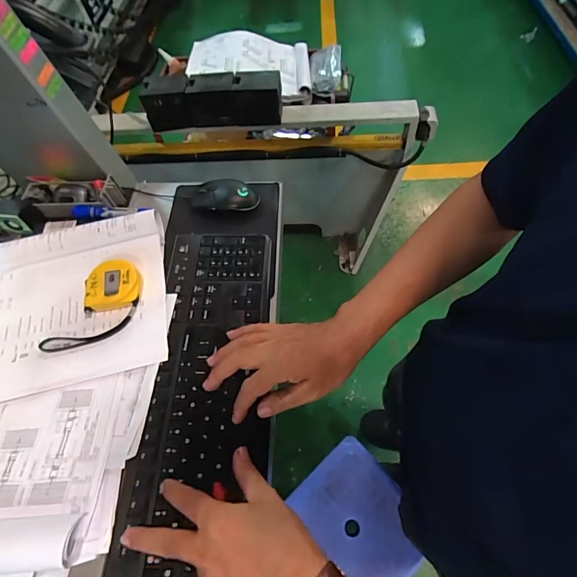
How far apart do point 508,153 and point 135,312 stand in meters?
0.490

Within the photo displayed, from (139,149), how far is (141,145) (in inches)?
1.01

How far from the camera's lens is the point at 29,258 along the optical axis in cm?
59.5

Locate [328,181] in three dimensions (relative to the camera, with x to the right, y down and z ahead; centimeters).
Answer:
(16.0, -44.3, 153.8)

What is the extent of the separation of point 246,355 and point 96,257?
30.0 cm

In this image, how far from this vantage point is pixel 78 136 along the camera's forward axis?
2.046 feet

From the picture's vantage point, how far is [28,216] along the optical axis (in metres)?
0.651

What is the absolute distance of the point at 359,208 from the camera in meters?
1.712

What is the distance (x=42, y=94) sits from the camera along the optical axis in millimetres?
560

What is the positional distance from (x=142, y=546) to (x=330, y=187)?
139.5 cm

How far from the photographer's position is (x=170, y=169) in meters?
1.541

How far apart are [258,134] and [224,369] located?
1305mm

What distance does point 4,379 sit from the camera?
1.697 ft

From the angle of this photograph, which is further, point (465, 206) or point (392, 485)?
point (392, 485)

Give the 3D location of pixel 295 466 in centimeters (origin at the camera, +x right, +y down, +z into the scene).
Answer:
(2.4, 61.6, 145.0)

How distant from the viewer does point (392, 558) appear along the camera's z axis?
0.860 m

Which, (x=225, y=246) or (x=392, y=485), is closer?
(x=225, y=246)

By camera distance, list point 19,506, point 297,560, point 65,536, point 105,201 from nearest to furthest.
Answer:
point 297,560
point 65,536
point 19,506
point 105,201

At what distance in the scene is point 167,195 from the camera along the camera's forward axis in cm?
67.8

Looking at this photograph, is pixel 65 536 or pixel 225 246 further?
pixel 225 246

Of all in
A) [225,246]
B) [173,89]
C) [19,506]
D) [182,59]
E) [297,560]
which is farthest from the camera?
[182,59]

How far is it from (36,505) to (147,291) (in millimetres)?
257

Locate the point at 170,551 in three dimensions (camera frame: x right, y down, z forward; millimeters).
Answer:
(-106, 233, 381)
